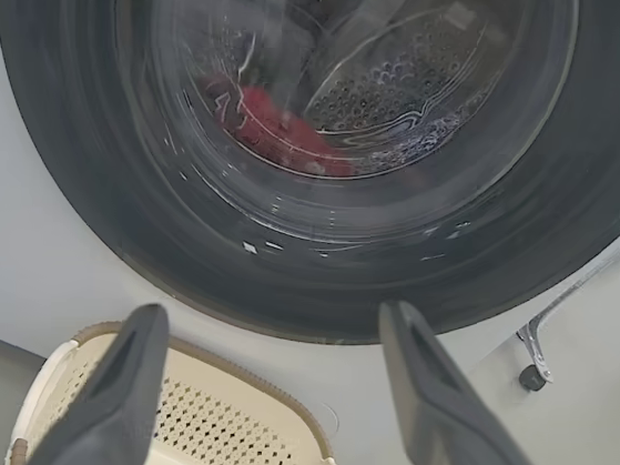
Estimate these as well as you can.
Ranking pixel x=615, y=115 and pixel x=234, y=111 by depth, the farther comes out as pixel x=234, y=111.
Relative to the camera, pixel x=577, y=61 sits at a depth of 37.7 cm.
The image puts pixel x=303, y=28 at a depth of 40.8 cm.
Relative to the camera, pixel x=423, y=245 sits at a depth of 42.8 cm.
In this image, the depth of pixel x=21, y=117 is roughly 37.4 cm.
